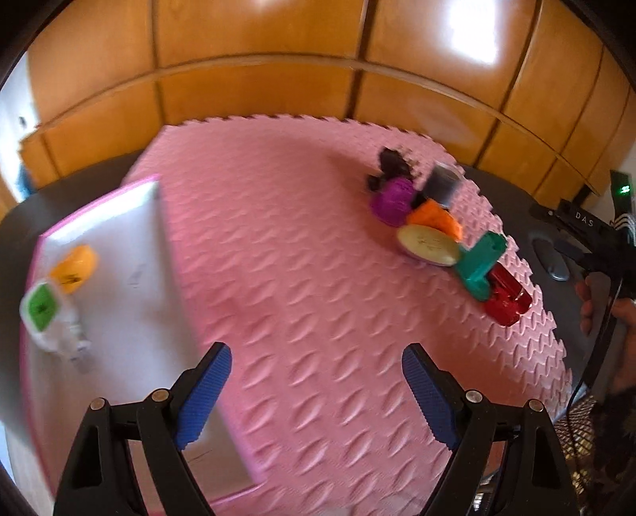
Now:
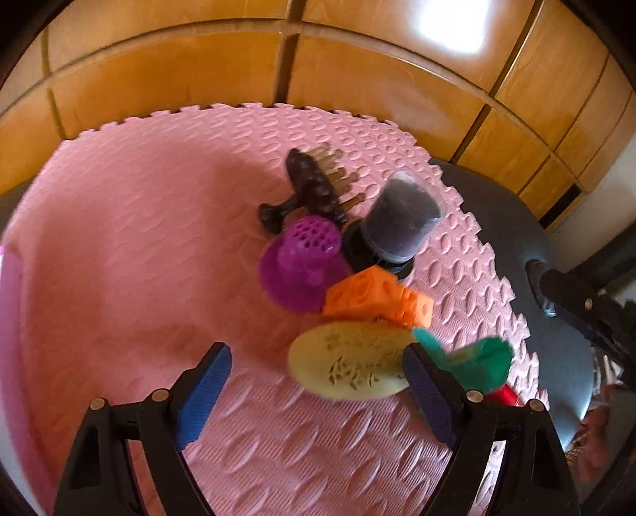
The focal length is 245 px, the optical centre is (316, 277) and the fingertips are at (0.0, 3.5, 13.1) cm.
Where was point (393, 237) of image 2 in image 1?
[439, 194]
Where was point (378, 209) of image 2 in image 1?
[429, 181]
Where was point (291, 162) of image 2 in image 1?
[384, 153]
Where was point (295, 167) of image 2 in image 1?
[386, 156]
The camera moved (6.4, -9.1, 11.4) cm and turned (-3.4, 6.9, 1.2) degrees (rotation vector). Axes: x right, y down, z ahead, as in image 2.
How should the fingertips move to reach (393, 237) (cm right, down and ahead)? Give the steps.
In image 1: (439, 194)
Lens distortion: too large to triangulate
Depth by eye ≈ 14.0 cm
Right of the camera ≈ 4.6 cm
Down from the camera ≈ -2.3 cm
Offset = (right, down, depth) − fingertips = (4.6, -2.3, 14.0) − (0.0, 3.5, 13.1) = (4.6, -5.8, 0.9) cm
Would closing now pinch that exact spot? no
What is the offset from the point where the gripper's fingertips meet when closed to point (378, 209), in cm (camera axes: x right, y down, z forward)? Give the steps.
In image 1: (429, 181)
Lens distortion: too large to triangulate
Depth by eye ≈ 13.8 cm
Right of the camera ≈ 3.7 cm
Down from the camera ≈ -4.0 cm
Offset = (right, down, depth) − fingertips = (3.7, -4.0, 13.8) − (0.0, 3.5, 13.1) = (3.7, -7.5, 0.7) cm
Would closing now pinch that exact spot? no
